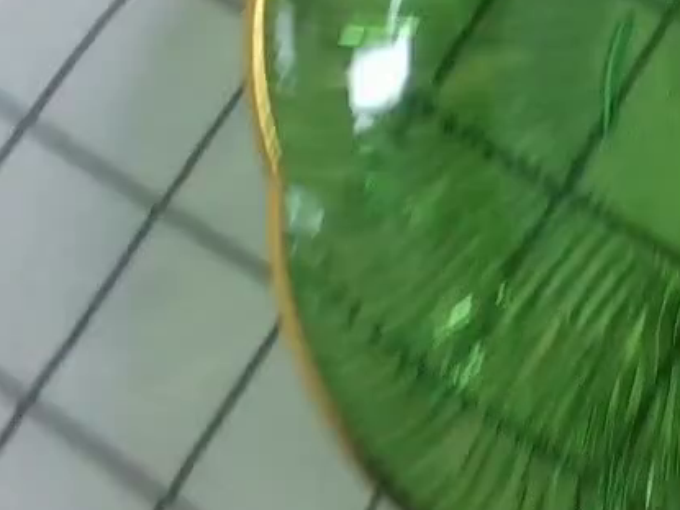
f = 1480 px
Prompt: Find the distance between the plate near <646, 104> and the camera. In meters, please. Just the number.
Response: 0.321

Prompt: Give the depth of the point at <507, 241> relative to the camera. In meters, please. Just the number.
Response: 0.318

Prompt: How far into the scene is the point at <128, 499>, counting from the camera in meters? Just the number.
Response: 0.332

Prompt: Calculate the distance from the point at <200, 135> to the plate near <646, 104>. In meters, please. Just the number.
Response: 0.104

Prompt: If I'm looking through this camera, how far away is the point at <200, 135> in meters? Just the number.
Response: 0.351

